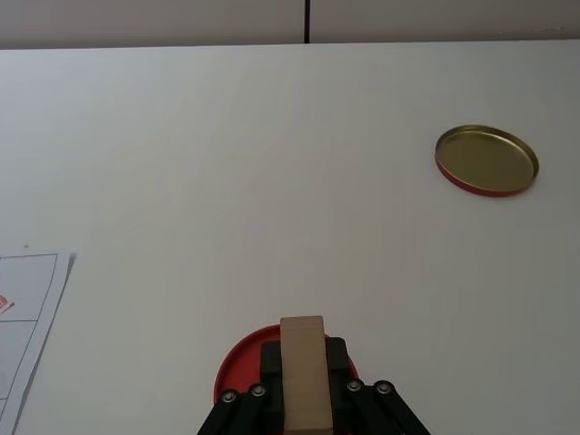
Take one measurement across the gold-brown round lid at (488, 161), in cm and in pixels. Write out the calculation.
Physical span ≈ 6.3 cm
Edge pixels: (435, 146), (536, 175)
Span in the image = √((536 - 435)² + (175 - 146)²) = 105 px
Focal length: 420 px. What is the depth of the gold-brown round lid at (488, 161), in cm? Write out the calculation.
Depth = focal length × physical span / span in the image = 420 × 6.3 / 105 = 25.2 cm
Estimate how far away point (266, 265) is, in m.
0.227
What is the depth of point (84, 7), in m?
0.331
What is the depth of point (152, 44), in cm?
35.7
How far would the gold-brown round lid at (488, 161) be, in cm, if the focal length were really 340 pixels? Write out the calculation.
Depth = focal length × physical span / span in the image = 340 × 6.3 / 105 = 20.4 cm
